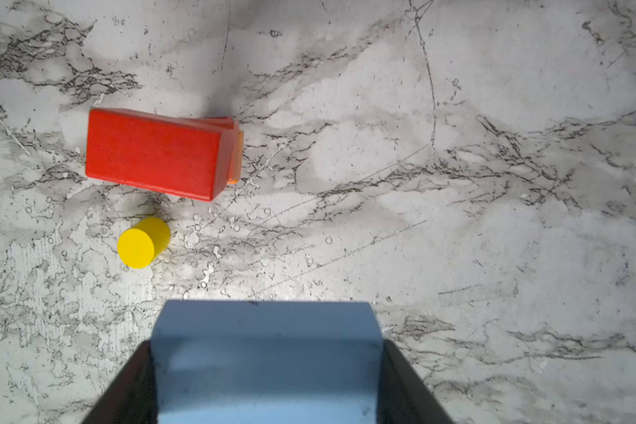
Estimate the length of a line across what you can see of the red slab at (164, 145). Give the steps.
Physical size ~ 3.0 cm
Endpoints: (161, 192), (167, 117)
Apparent size = sqrt((167 - 161)**2 + (192 - 117)**2) = 75 px
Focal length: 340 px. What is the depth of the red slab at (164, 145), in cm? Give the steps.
Distance = focal length * physical size / apparent size = 340 * 3.0 / 75 = 13.6 cm
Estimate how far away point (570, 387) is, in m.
0.266
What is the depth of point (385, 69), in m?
0.245
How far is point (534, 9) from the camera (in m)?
0.229
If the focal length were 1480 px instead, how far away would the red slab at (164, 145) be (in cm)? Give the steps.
Distance = focal length * physical size / apparent size = 1480 * 3.0 / 75 = 59.2 cm
